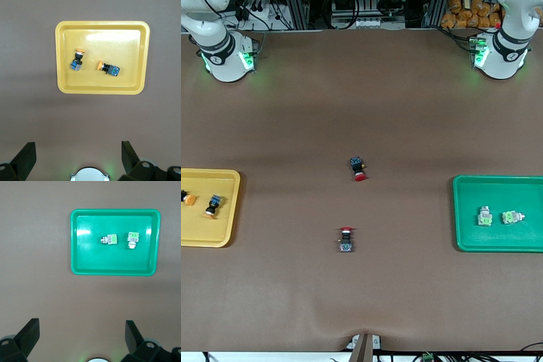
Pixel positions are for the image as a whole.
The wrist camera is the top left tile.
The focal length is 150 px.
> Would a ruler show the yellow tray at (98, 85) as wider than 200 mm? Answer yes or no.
yes
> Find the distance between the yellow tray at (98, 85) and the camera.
approximately 58.7 cm
